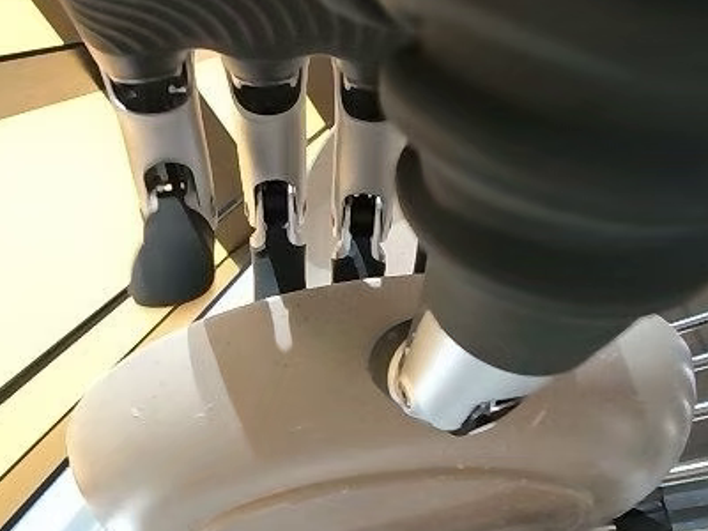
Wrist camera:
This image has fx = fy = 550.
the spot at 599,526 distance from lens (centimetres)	15
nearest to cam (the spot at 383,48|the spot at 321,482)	spot at 383,48
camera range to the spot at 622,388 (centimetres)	12
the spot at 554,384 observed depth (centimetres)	12
